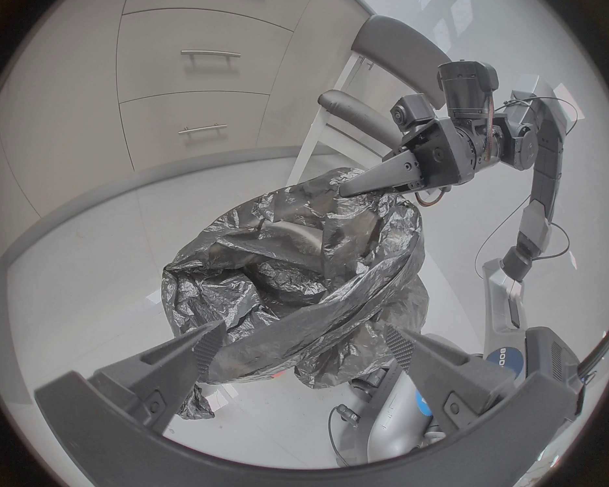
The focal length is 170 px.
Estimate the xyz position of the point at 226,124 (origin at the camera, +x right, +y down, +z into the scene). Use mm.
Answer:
(-246, -378, 438)

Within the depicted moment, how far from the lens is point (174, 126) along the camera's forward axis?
0.340 m

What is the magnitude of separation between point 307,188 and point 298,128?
0.675 meters

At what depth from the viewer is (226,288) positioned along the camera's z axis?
0.616ft

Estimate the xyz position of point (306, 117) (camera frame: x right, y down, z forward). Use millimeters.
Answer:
(11, -553, 632)

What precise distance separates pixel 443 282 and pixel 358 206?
1.240 m

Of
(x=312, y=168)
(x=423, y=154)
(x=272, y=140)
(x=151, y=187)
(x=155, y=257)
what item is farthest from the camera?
(x=312, y=168)

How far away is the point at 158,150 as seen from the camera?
0.360 m

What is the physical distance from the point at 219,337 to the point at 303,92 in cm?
75.8

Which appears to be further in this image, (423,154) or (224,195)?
(224,195)

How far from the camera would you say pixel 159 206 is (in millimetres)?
446

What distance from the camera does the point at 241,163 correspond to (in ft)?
2.299

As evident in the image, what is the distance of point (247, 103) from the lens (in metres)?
0.429

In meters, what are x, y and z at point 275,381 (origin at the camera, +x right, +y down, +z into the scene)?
(-0.074, 0.362, 0.363)

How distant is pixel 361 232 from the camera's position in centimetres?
13.7

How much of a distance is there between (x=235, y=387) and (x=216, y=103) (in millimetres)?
774

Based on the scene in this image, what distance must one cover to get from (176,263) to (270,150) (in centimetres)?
71.7

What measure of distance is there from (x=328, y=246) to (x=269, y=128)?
2.119 ft

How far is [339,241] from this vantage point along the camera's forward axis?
0.146 meters

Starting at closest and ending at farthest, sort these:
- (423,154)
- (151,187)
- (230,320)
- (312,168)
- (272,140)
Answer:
1. (423,154)
2. (230,320)
3. (151,187)
4. (272,140)
5. (312,168)

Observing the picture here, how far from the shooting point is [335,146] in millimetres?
332

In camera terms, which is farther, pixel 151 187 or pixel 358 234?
pixel 151 187

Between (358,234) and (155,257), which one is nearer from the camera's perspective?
(358,234)
